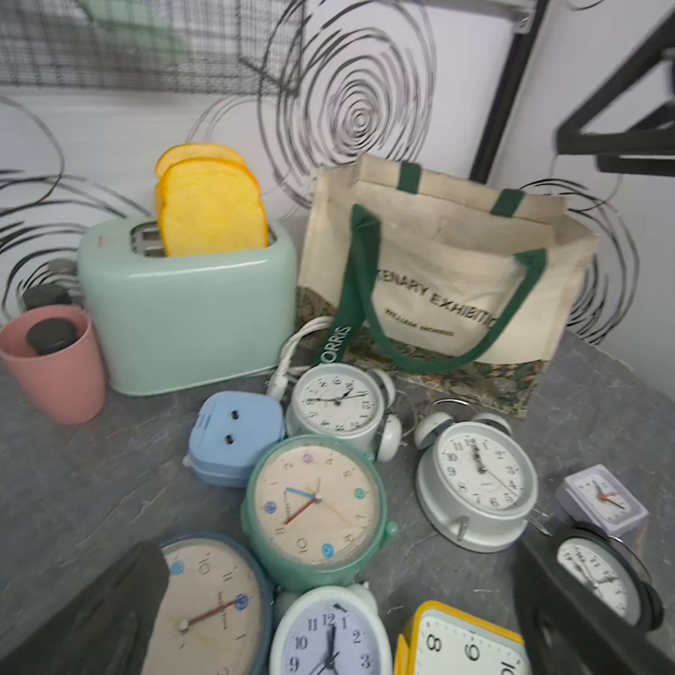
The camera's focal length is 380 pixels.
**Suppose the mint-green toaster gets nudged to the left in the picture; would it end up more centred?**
No

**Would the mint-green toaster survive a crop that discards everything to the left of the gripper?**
No

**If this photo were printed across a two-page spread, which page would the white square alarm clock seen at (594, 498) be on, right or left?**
Right

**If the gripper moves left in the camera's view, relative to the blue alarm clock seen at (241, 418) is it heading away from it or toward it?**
Toward it

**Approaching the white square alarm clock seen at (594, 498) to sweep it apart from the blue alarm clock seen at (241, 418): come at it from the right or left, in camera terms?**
Left

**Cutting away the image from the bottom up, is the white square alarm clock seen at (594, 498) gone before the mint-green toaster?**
Yes

